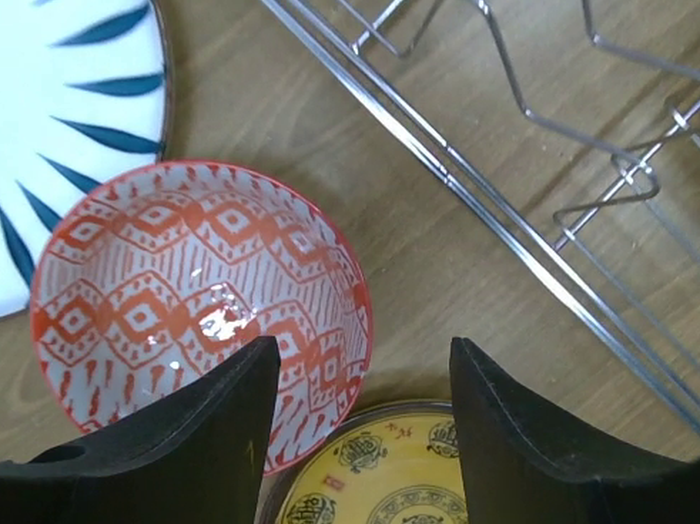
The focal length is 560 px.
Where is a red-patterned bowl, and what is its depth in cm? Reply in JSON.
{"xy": [186, 259], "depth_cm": 23.0}
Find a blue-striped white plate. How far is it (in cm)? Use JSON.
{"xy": [49, 91], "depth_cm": 22.2}
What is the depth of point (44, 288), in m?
0.189
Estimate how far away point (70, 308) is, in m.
0.202
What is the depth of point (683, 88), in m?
0.238
